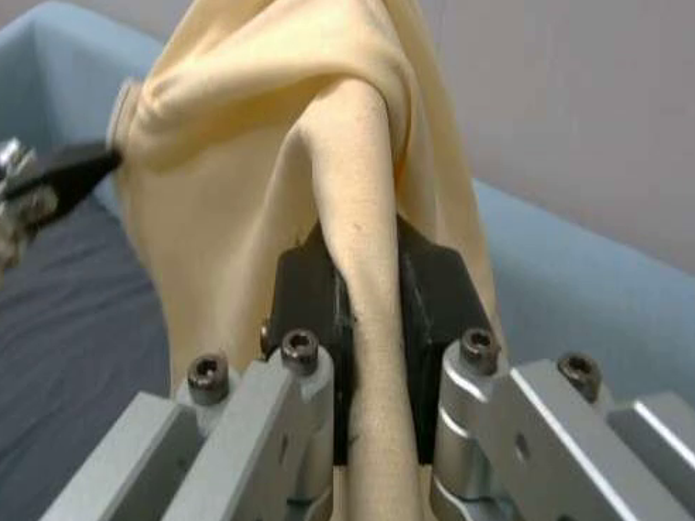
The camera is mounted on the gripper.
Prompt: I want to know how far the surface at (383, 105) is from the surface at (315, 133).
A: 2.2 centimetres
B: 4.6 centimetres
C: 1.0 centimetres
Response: A

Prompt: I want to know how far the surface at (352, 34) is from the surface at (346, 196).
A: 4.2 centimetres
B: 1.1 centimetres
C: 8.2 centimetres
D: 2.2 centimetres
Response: A

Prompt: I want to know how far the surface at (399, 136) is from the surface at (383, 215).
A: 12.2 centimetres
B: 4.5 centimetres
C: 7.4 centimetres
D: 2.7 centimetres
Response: D

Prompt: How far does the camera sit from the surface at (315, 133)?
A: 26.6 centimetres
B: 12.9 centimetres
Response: B

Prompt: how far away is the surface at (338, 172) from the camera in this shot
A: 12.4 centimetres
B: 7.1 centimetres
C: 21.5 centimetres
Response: A

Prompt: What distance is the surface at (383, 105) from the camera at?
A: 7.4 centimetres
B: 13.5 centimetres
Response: B

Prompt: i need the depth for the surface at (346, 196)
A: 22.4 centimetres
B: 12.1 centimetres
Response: B

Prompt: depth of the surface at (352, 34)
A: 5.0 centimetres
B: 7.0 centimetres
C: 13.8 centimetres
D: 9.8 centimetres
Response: C

